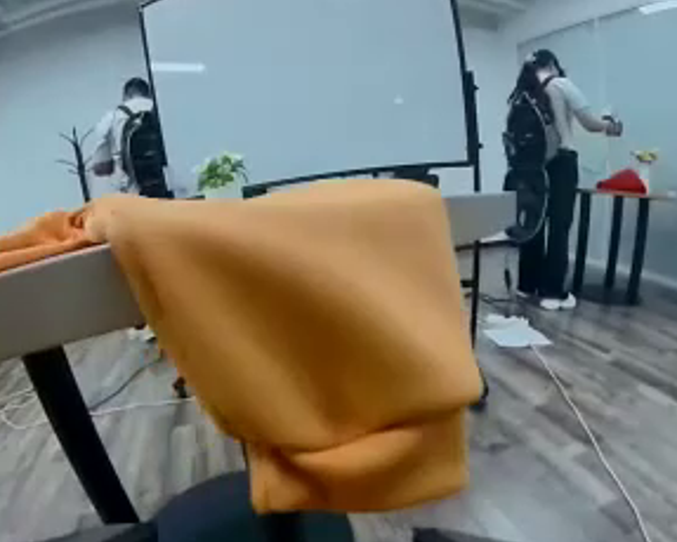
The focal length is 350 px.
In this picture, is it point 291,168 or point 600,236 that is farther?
point 600,236

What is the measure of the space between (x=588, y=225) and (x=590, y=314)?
69.4 cm

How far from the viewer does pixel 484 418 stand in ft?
3.768

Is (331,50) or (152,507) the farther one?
(331,50)

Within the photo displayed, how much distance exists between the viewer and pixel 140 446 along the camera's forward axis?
3.523 ft

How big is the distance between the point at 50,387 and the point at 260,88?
48.99 inches

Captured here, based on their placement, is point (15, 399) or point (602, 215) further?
point (602, 215)

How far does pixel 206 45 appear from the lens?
129.7cm

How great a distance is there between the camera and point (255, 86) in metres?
1.319

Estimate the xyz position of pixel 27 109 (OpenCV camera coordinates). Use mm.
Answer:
(-2738, -1682, 2555)

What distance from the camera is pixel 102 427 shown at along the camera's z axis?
119.3 cm

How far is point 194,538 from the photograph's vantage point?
26.75 inches

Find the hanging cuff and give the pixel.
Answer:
[366, 472]

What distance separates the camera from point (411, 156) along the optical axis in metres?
1.309

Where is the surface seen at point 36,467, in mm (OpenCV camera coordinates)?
(-1151, 698, 918)

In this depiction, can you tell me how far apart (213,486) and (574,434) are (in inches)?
46.22

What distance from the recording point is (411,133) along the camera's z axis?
1292mm

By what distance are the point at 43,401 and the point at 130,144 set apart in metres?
1.856
